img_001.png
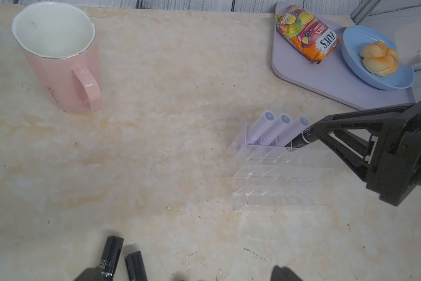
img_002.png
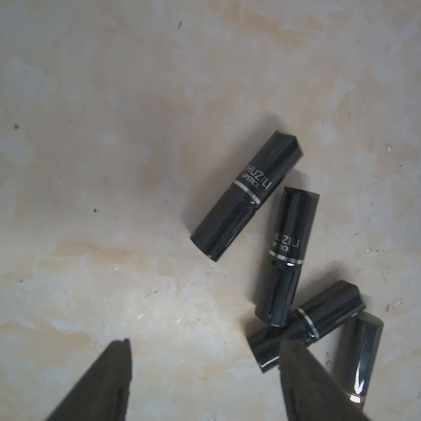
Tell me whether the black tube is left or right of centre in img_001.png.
left
